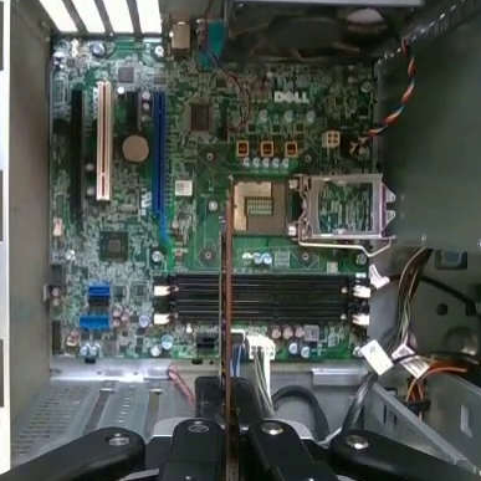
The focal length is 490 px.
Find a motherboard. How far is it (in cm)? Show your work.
Location: (168, 139)
Edge pixels: (209, 357), (216, 59)
Size in pixels = √((216 - 209)² + (357 - 59)²) = 298 px
Real size ≈ 22.7 cm
Distance = focal length · real size / size in pixels = 490 · 22.7 / 298 = 37.3 cm
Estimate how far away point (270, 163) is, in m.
0.373
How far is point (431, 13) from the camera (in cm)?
29.7
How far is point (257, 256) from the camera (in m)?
0.370
